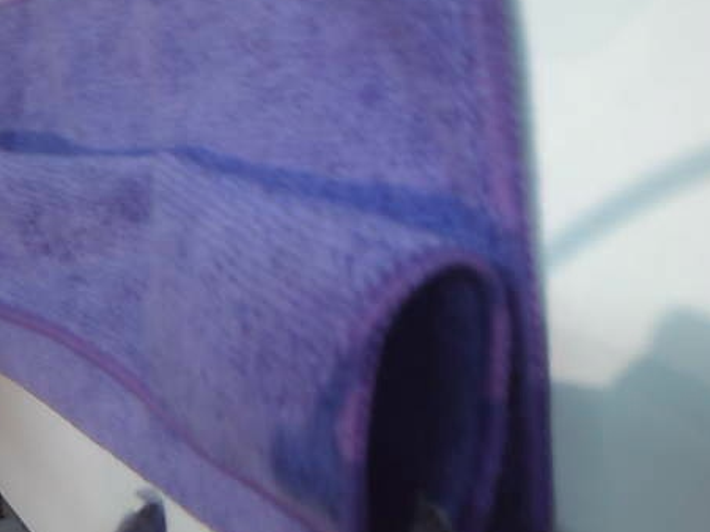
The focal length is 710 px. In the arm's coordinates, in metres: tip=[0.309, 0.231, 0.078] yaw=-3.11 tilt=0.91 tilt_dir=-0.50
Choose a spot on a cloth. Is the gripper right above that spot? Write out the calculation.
Cloth: pixel (222, 219)
Going straight down, the gripper lands at: (458, 436)
Offset right in the image ≈ -0.058 m
Offset up in the image ≈ 0.030 m
Image right, in the arm's axes = (cos(yaw), sin(yaw)) = (cos(-3.11), sin(-3.11)) = (-1.000, -0.032)
Image up, in the arm's axes = (-sin(yaw), cos(yaw)) = (0.032, -1.000)
Move = offset right * image right + offset up * image up = -0.058 * (-1.000, -0.032) + 0.030 * (0.032, -1.000) = (0.059, -0.028) m
Target = tip + move = (0.309, 0.231) + (0.059, -0.028) = (0.368, 0.203) m
Length of the move = sqrt(0.059^2 + (-0.028)^2) = 0.065 m
Lined up (within 0.02 m)? 0.065 >= 0.02, so no
